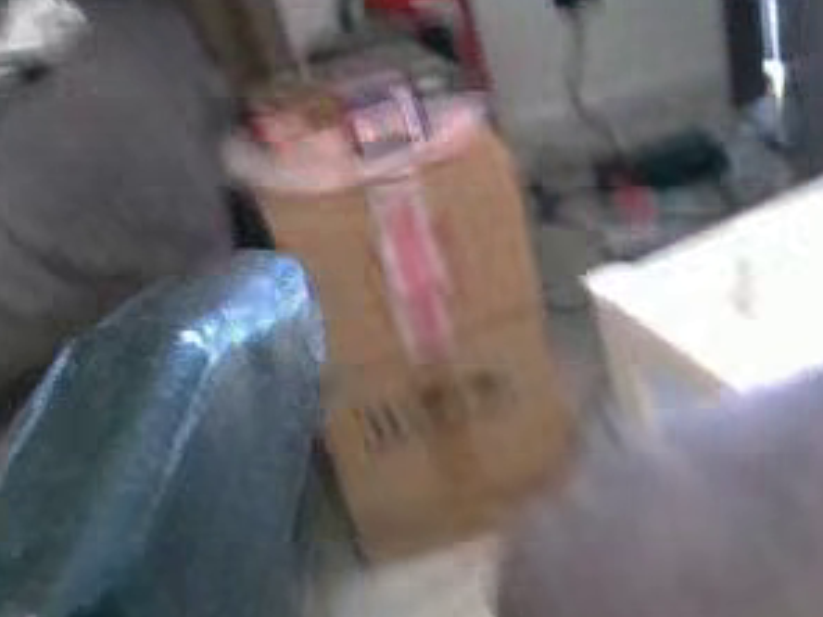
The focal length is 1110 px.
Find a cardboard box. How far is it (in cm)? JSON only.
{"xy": [440, 446], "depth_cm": 111.5}
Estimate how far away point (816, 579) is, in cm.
33.6
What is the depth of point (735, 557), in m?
0.348
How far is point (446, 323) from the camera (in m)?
1.060
